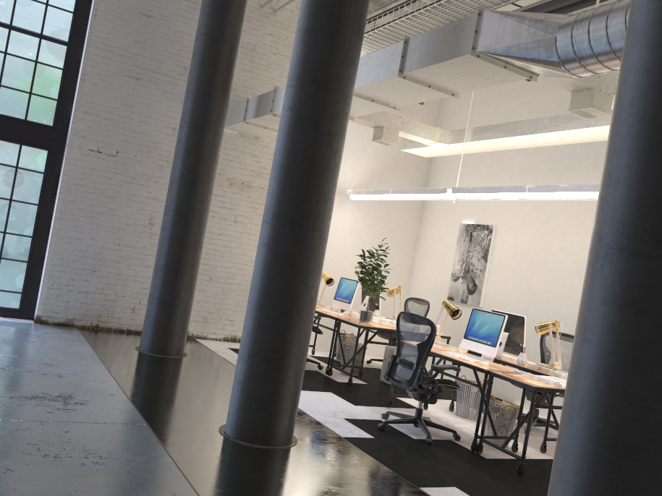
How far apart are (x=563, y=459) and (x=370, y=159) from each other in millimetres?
8281

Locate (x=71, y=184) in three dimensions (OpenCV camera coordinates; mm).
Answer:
(-3302, -816, 8147)

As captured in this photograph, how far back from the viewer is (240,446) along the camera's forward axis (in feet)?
15.1

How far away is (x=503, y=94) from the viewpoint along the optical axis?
9.50 metres

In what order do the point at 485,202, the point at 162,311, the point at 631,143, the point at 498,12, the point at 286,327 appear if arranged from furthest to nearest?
the point at 485,202 > the point at 162,311 > the point at 286,327 > the point at 498,12 > the point at 631,143

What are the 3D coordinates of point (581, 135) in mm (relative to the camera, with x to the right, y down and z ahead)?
(2505, -1126, 6447)

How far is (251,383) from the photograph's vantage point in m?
4.72

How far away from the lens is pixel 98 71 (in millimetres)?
8208

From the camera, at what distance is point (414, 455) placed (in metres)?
5.14

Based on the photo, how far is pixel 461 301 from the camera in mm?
9501

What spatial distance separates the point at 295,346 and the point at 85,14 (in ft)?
19.6

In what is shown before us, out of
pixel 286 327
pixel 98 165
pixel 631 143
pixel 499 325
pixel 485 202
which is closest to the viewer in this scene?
pixel 631 143

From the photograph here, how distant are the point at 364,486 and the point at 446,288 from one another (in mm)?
5976

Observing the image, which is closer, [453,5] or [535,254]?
[453,5]

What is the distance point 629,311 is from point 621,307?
26 mm

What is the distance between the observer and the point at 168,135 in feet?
28.5

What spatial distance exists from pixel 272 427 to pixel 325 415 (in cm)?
131

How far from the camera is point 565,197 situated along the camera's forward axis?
6.14 meters

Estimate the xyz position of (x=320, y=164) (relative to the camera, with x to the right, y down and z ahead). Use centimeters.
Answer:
(-8, -62, 476)

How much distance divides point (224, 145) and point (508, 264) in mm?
4303

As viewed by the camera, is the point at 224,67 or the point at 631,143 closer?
the point at 631,143

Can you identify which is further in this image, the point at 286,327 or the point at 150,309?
the point at 150,309

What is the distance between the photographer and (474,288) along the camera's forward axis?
30.5 feet
